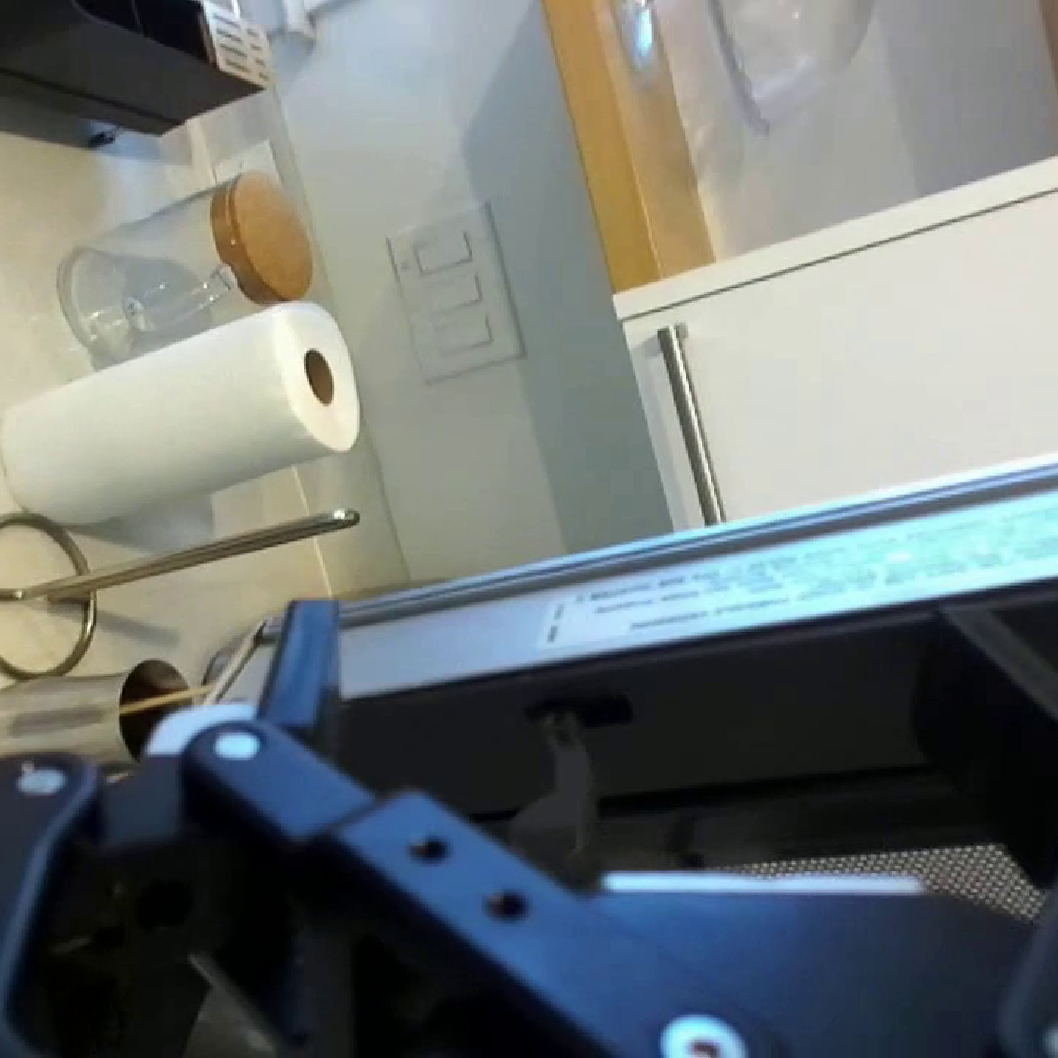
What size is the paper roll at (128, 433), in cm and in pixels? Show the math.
Real size ≈ 29.9 cm
Edges: (5, 471), (351, 366)
Size in pixels = √((351 - 5)² + (471 - 366)²) = 362 px
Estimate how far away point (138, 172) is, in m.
1.135
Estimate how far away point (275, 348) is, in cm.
78.2
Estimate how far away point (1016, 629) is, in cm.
16.0
